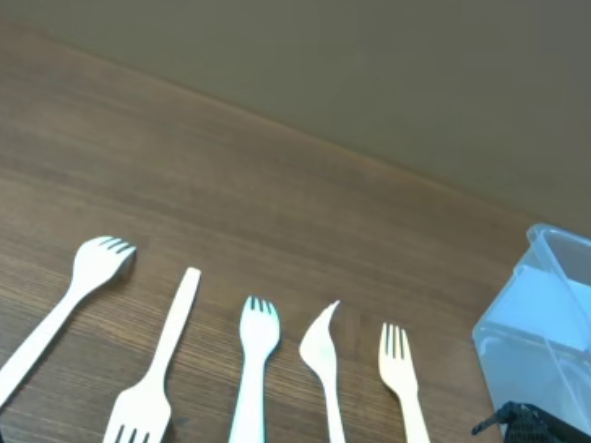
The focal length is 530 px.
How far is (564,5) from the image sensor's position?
1.770 feet

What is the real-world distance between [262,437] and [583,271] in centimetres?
26.6

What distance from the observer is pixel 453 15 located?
55.2 cm

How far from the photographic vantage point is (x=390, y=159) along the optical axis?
640 millimetres

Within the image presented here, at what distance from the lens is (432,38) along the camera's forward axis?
0.565 meters

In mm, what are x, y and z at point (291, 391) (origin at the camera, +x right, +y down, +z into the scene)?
(-3, 101, 309)

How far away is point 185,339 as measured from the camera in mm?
311

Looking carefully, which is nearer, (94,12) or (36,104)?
(36,104)

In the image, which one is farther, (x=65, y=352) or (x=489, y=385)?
(x=489, y=385)

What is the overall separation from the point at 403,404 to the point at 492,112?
15.28 inches

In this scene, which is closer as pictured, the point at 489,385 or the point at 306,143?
the point at 489,385

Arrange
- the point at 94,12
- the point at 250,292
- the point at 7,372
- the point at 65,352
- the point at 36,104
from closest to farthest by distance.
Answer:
the point at 7,372 < the point at 65,352 < the point at 250,292 < the point at 36,104 < the point at 94,12

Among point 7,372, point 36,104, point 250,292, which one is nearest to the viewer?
point 7,372

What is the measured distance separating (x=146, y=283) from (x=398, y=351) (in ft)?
0.585

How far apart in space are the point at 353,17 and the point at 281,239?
0.269 m

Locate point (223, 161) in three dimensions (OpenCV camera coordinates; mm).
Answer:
(-70, -57, 504)

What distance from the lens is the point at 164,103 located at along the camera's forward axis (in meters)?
0.560

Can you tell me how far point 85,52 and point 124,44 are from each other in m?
0.046

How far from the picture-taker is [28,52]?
54.1cm

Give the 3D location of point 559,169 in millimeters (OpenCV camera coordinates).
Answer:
(301, -59, 629)

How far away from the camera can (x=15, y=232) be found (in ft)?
1.082

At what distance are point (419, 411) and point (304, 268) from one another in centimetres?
13.6

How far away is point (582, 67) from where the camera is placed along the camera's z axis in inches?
22.38
